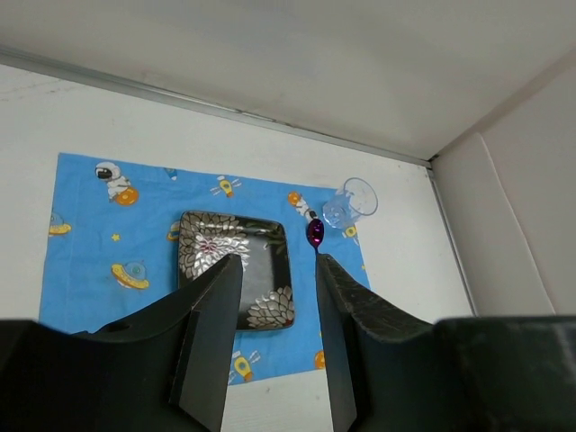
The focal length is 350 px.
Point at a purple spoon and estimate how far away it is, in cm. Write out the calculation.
Pixel: (315, 231)
Opposite edges: (315, 219), (315, 251)
Span in the image = 251 - 219 = 32 px
True span ≈ 6.4 cm
Distance from the camera = focal length · true span / span in the image = 350 · 6.4 / 32 = 70.0 cm
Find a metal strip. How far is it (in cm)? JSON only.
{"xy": [19, 58], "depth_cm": 56.2}
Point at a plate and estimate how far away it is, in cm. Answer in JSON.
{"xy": [211, 236], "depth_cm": 58.0}
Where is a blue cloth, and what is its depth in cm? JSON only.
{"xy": [112, 222], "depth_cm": 52.5}
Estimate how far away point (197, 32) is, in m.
0.580
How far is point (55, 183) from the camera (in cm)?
51.0
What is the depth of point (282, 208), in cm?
69.2
